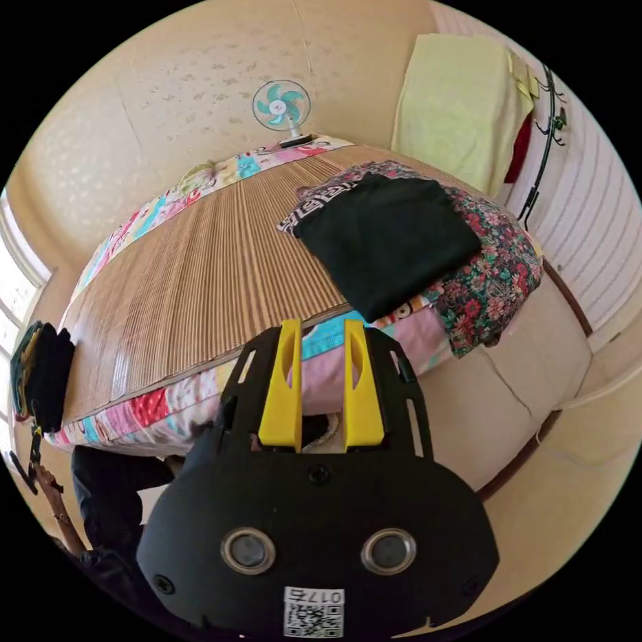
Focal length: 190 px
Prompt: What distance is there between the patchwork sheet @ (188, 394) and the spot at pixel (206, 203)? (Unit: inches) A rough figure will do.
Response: About 34 in.

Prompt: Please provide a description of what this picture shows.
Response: A wide, fisheye view from above a black gripper with yellow fingers shows a bed covered with a brown slatted mat and a colourful sheet, with folded dark and floral fabric on it, a fan near the far wall, and a pale yellow cloth hanging at the right.

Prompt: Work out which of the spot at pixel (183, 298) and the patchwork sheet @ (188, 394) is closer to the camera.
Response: The patchwork sheet @ (188, 394).

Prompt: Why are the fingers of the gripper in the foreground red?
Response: The fingers of the gripper are not red; they are yellow.

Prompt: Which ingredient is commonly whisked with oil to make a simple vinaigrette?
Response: Vinegar.

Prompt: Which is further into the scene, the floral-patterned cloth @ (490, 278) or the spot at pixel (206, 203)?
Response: The spot at pixel (206, 203).

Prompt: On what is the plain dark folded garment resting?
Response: It is resting on top of the floral-patterned fabric on the bed.

